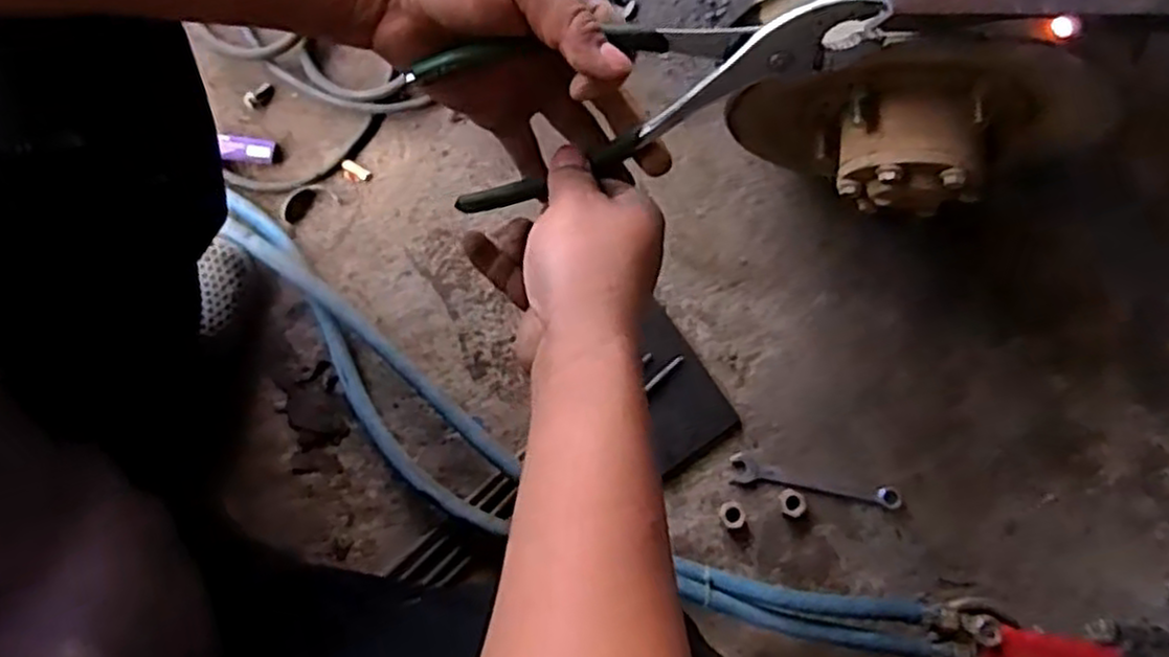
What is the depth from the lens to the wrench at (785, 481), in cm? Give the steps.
Edge pixels: (728, 467), (903, 507)
True span parallel to the image plane ≈ 16.5 cm
Span in pixels = √((903 − 728)² + (507 − 467)²) = 180 px
Focal length ≈ 770 px
Depth = focal length × true span ÷ span in pixels = 770 × 16.5 ÷ 180 = 70.6 cm
